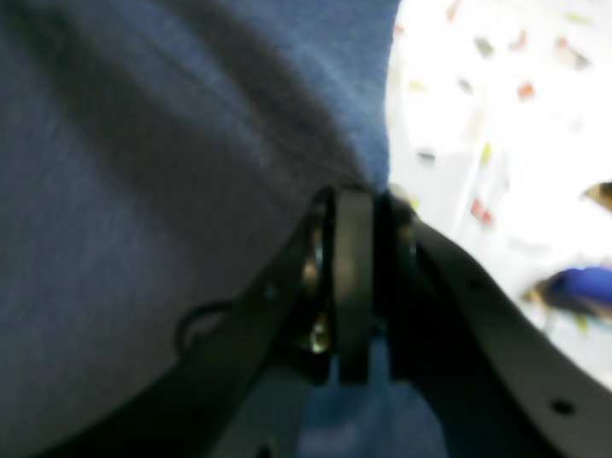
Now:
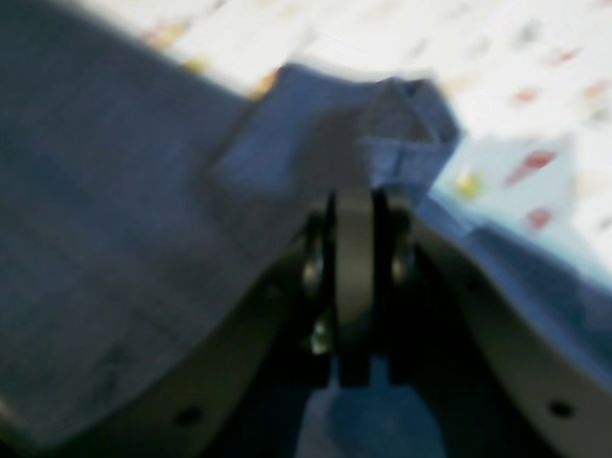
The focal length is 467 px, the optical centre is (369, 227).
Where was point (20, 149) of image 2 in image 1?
out of view
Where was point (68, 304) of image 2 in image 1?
out of view
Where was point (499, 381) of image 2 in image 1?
on the gripper
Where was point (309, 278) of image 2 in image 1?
on the gripper
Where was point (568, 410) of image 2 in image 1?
on the gripper
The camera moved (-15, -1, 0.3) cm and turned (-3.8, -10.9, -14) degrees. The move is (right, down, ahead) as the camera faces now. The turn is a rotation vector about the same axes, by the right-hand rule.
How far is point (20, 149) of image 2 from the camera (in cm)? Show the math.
Same point in image 1: out of view, so can't triangulate
Estimated depth: about 17.6 cm
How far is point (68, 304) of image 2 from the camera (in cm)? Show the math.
Same point in image 1: out of view, so can't triangulate
Estimated depth: about 17.1 cm
